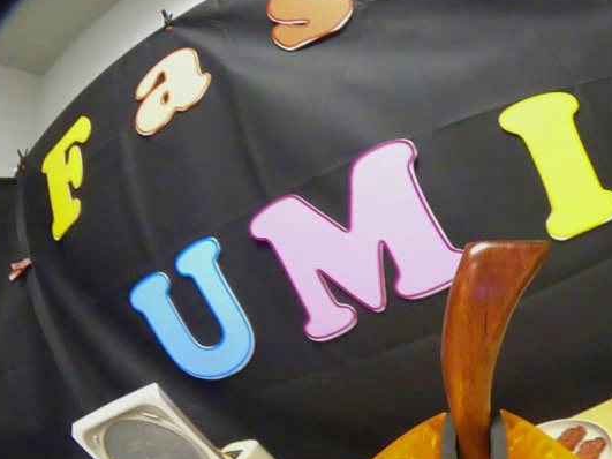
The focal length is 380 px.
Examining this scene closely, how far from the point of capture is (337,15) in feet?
2.362

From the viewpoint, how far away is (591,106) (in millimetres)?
512

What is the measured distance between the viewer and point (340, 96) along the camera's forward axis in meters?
0.690

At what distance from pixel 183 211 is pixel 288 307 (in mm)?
335

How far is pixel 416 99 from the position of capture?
634 millimetres

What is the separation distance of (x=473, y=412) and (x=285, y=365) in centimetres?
68.8

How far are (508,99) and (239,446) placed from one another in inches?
38.88

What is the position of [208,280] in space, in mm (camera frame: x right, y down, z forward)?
(-224, 118, 790)

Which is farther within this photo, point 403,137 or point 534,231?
point 403,137

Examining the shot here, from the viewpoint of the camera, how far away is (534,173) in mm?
552

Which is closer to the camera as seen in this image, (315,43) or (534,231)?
(534,231)

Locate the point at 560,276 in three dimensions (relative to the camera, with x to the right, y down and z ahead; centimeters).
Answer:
(43.7, 9.3, 52.5)

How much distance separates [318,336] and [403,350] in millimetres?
170

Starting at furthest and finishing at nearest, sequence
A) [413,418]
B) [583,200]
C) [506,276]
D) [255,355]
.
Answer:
[255,355] > [413,418] > [583,200] > [506,276]

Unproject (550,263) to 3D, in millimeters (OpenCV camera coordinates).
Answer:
(418, 67, 534)

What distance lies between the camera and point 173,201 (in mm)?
811

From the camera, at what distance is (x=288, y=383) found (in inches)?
28.83

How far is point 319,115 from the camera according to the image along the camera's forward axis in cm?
70.1

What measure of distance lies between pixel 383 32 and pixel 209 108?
1.376ft

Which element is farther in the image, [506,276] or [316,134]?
[316,134]

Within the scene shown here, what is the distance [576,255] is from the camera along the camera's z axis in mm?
515

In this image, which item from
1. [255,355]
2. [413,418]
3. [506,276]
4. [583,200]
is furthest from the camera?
[255,355]

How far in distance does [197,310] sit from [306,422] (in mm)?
360
